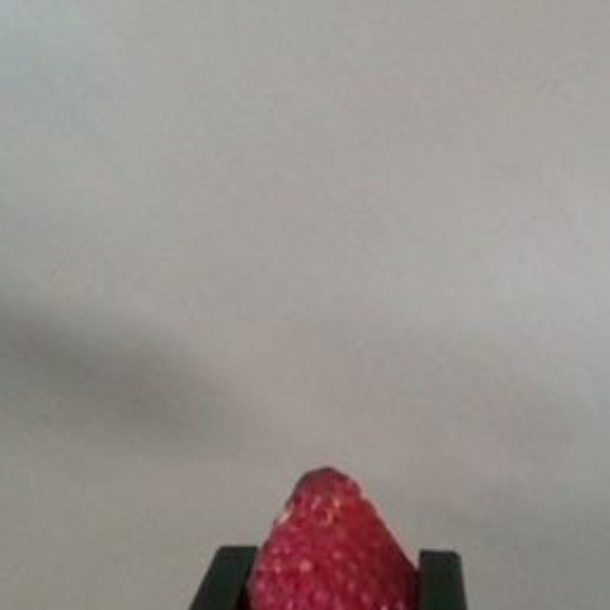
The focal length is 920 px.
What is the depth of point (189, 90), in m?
0.249
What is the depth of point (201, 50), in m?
0.249
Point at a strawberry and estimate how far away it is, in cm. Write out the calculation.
Position in the image: (330, 587)
Opposite edges: (248, 593), (415, 593)
Size in pixels = 415 − 248 = 167 px
Physical size ≈ 2.6 cm
Depth = focal length × physical size / size in pixels = 920 × 2.6 / 167 = 14.3 cm
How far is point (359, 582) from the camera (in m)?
0.138
